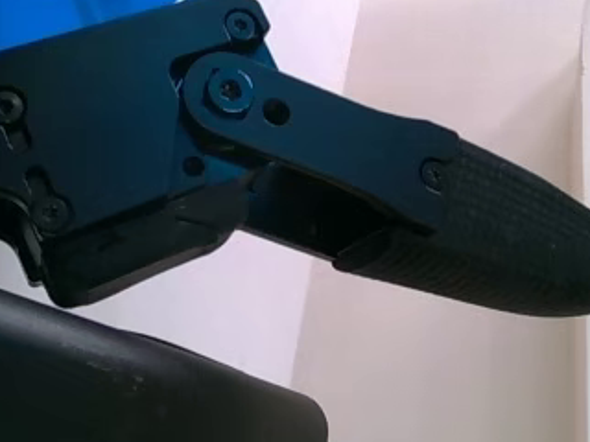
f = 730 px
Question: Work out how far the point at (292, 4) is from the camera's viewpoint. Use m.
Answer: 0.493 metres

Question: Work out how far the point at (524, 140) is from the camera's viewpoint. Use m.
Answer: 0.744 metres

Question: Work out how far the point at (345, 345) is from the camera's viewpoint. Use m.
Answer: 0.715 metres

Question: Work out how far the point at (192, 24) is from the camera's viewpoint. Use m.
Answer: 0.090 metres

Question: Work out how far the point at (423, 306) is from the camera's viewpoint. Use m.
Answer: 0.707 metres

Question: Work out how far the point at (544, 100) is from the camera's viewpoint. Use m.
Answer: 0.753 metres

